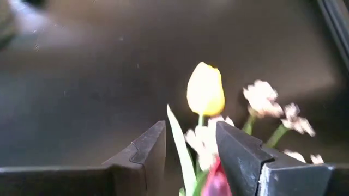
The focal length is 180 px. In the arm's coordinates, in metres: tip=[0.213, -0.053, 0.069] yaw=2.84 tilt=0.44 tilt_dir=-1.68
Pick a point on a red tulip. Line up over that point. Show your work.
Red tulip: at (217, 182)
Spot straight below the gripper: (194, 120)
Gap right in the picture: about 0.020 m
Gap up in the picture: about -0.054 m
Picture right, in the arm's axes = (cos(yaw), sin(yaw)) = (cos(2.84), sin(2.84)) = (-0.955, 0.297)
Picture up, in the arm's axes = (-sin(yaw), cos(yaw)) = (-0.297, -0.955)
Move = gap right * picture right + gap up * picture up = 0.020 * (-0.955, 0.297) + (-0.054) * (-0.297, -0.955) = (-0.003, 0.058) m
New position = tip + move = (0.213, -0.053) + (-0.003, 0.058) = (0.210, 0.005) m
Length of the move = sqrt((-0.003)^2 + 0.058^2) = 0.058 m
Lined up already (within 0.02 m)? 0.058 >= 0.02, so no
